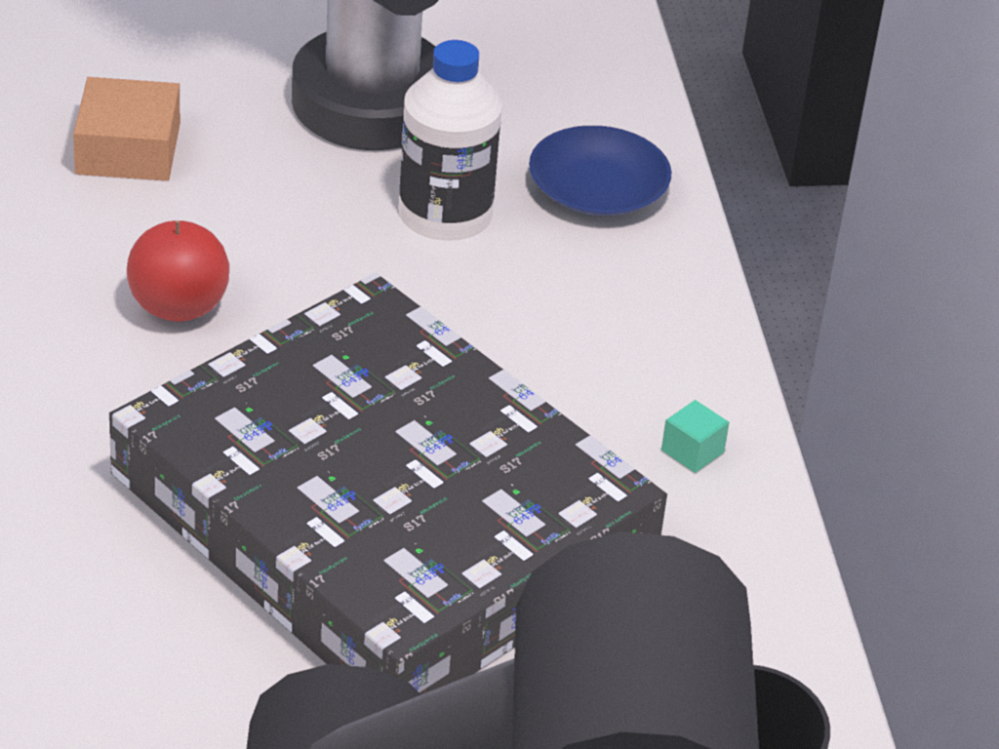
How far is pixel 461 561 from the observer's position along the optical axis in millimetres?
1528

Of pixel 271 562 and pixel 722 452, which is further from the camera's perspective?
pixel 722 452

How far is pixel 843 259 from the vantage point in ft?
8.326

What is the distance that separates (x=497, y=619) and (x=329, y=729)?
7.24 inches

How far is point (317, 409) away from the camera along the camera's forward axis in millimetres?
1615

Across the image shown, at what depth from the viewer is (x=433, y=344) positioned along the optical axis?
1667 mm

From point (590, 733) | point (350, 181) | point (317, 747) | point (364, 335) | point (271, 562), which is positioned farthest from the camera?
point (350, 181)

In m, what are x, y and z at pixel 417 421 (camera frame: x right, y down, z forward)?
(-0.049, 0.028, 1.613)

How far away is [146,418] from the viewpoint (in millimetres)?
1599

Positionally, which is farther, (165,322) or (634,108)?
(634,108)

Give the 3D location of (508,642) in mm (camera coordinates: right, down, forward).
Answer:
(5, 153, 1543)

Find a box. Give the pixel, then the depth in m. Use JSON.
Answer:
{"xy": [127, 129], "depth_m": 1.836}

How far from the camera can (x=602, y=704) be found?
1.059 meters

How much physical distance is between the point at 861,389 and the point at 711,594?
1.404 metres

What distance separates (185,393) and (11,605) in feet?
0.548

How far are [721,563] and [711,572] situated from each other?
1.1 cm

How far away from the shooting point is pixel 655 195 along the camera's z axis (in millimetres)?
1858

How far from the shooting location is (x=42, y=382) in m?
1.693
